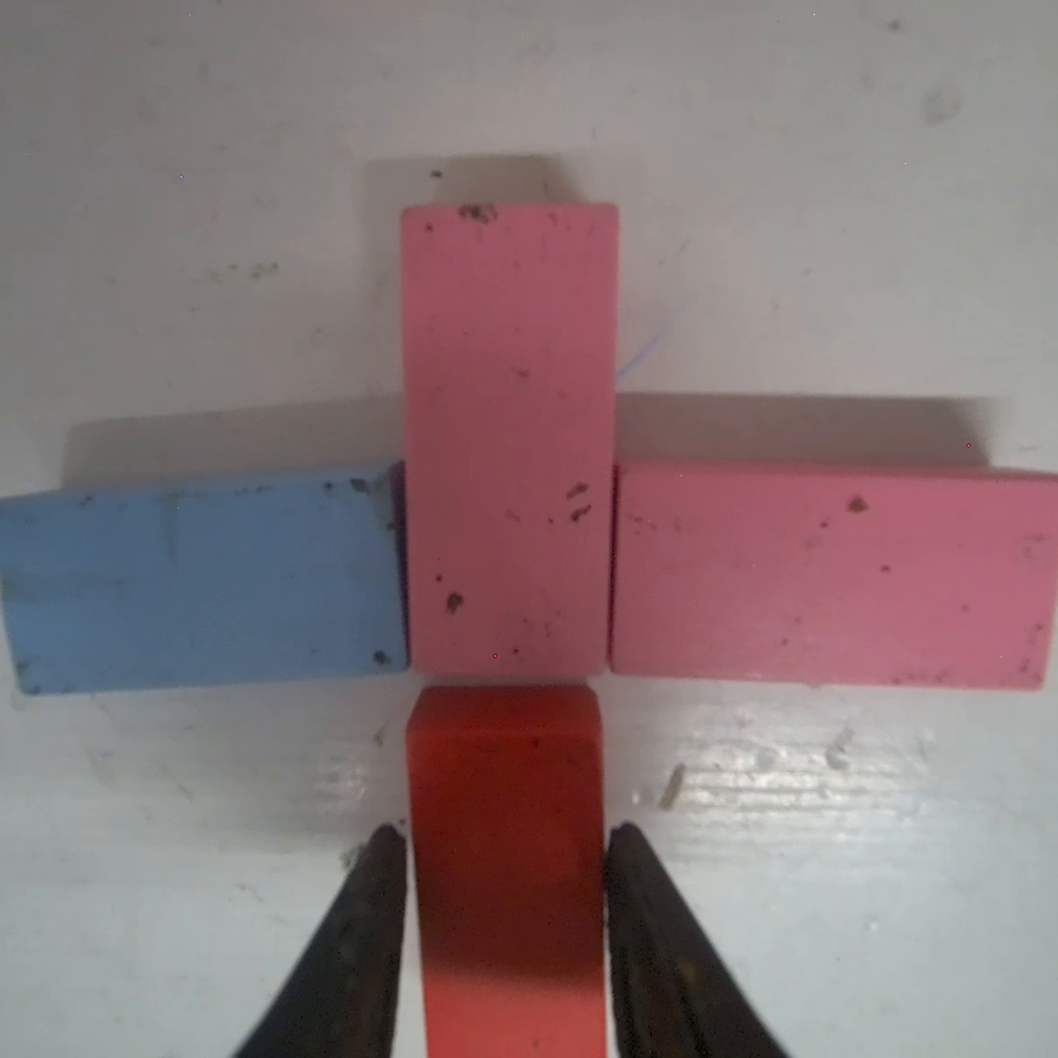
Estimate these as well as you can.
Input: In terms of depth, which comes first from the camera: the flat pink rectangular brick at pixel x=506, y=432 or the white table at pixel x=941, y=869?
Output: It looks like the flat pink rectangular brick is nearer.
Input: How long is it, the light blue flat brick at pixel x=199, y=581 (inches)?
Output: Around 2.3 inches long.
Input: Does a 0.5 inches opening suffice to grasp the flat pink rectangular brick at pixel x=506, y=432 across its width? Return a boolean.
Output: False
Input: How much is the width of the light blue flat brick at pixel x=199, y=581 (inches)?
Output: I'd put it at 1.1 inches.
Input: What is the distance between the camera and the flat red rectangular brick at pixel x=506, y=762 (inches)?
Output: I'd estimate 3.4 inches.
